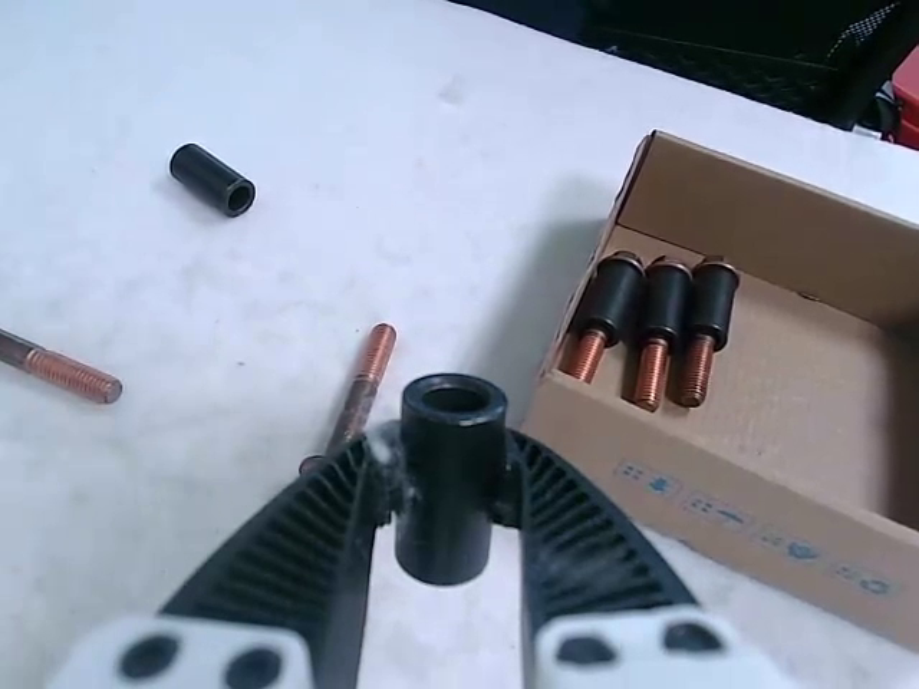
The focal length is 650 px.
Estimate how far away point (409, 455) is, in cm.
12.1
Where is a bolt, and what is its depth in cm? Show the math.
Pixel: (715, 280)
Opposite edges: (687, 329), (726, 335)
Span in the image = sqrt((726 - 687)^2 + (335 - 329)^2) = 39 px
Real span: about 1.4 cm
Depth = focal length * real span / span in the image = 650 * 1.4 / 39 = 23.3 cm
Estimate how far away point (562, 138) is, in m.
0.324
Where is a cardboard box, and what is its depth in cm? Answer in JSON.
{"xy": [786, 480], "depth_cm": 17.0}
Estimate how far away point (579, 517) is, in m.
0.103
